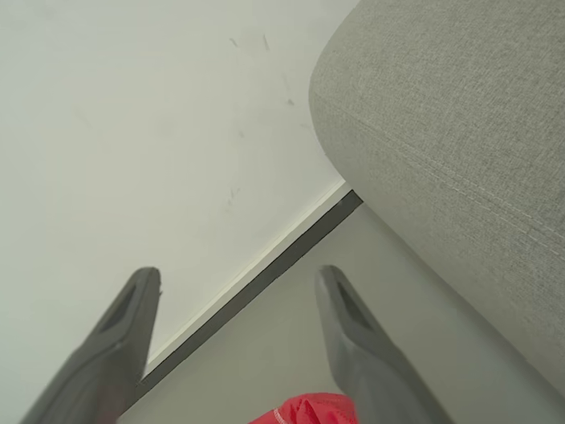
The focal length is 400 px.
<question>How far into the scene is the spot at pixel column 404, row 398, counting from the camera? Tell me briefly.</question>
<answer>The spot at pixel column 404, row 398 is at a depth of 6.7 cm.</answer>
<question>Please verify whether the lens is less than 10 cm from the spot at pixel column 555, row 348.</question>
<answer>No.</answer>
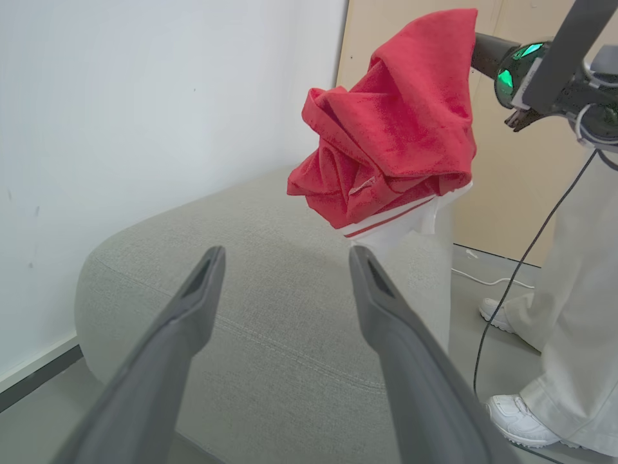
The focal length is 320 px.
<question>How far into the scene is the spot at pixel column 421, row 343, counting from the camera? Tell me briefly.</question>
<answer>The spot at pixel column 421, row 343 is at a depth of 7.6 cm.</answer>
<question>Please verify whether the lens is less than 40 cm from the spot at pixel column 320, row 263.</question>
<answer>No.</answer>
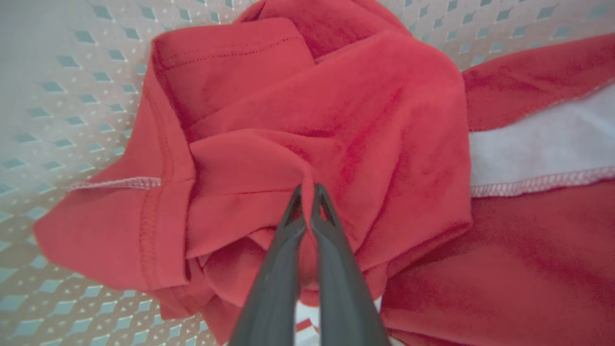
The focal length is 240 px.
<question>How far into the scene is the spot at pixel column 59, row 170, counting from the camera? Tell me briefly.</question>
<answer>The spot at pixel column 59, row 170 is at a depth of 11.7 cm.</answer>
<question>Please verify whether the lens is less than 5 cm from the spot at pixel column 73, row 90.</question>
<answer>No.</answer>
